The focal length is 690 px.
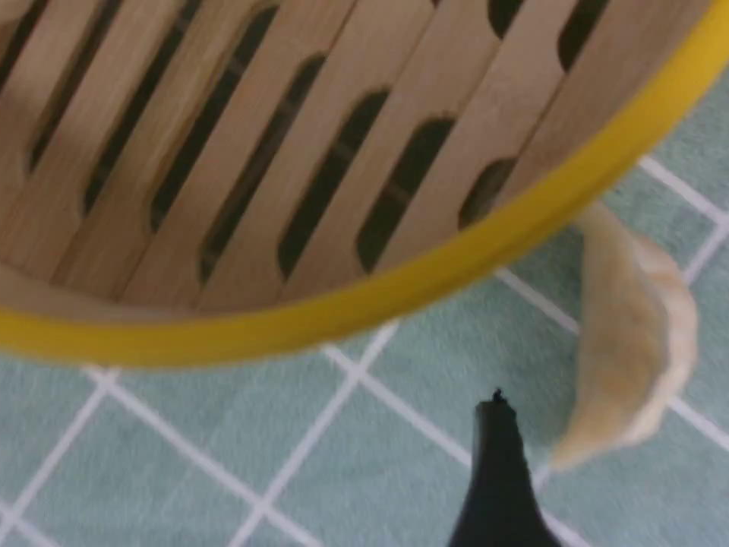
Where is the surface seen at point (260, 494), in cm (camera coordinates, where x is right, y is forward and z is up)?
(-2.7, 18.1, -5.8)

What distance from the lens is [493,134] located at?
0.136m

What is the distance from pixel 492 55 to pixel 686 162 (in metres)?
0.069

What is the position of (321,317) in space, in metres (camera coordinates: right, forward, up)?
(-0.007, 0.116, -0.007)

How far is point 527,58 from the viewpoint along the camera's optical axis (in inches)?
5.34

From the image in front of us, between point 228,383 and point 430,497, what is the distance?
0.200 ft

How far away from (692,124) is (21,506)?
20.2 centimetres

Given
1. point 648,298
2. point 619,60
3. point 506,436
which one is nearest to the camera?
point 506,436

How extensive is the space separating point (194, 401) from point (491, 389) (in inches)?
3.08

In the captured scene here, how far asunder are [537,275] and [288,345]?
83 mm

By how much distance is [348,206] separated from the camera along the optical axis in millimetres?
141

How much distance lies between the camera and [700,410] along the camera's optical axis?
17.5 cm

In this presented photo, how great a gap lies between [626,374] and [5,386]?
16.2 centimetres

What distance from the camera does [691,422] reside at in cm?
17.5

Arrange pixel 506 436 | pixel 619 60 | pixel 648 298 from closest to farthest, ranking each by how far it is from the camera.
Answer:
pixel 506 436, pixel 619 60, pixel 648 298

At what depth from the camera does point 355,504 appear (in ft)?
0.591

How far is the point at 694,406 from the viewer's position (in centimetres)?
17.5

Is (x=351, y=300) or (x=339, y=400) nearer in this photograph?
(x=351, y=300)

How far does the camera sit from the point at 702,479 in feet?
0.575

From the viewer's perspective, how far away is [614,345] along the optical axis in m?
0.172

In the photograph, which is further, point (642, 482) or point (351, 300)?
point (642, 482)

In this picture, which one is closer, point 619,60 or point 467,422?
point 619,60

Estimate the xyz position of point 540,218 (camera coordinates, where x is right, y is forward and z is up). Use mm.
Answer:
(29, 112, 9)
